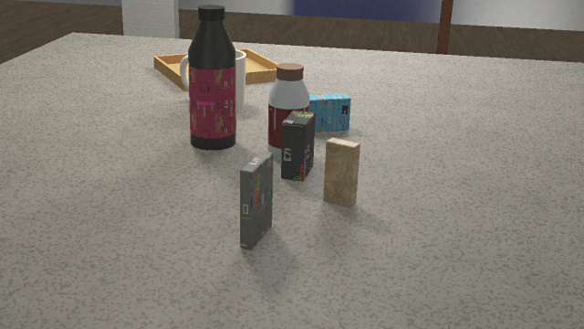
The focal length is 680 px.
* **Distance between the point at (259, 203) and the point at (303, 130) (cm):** 14.0
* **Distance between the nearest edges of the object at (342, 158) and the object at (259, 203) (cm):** 7.6
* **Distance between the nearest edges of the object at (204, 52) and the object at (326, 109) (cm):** 9.0
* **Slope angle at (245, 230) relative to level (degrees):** 90
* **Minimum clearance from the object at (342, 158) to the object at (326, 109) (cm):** 19.0
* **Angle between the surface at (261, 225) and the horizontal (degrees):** 90
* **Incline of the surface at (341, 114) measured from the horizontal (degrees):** 90
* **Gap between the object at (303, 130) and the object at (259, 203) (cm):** 10.7
